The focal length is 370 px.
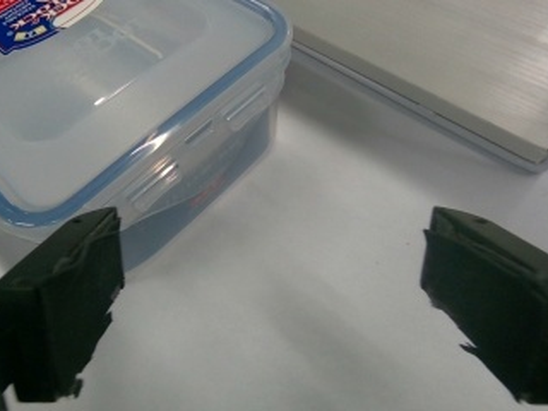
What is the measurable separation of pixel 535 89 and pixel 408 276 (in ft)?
0.385

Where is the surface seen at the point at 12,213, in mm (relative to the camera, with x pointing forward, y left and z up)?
(101, 76, -2)

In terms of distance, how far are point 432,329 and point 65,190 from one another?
5.65 inches

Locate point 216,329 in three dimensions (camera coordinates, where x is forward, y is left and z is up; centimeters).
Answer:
(15.1, 2.4, -5.1)

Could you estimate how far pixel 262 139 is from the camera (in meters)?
0.198

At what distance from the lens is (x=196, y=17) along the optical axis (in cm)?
14.0

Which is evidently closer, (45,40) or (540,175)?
(45,40)

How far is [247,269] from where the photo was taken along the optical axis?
0.164 meters

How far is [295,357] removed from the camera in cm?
14.7

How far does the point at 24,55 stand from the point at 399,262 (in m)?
0.171

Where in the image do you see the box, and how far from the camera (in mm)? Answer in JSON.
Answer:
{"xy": [74, 95], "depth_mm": 122}

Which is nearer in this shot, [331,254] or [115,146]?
[115,146]

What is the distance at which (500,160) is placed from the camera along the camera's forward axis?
192mm

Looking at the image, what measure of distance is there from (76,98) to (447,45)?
0.192 m

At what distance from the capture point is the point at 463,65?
20.3 cm

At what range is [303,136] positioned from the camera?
19.9cm

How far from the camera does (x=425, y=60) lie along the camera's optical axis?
20.5 centimetres
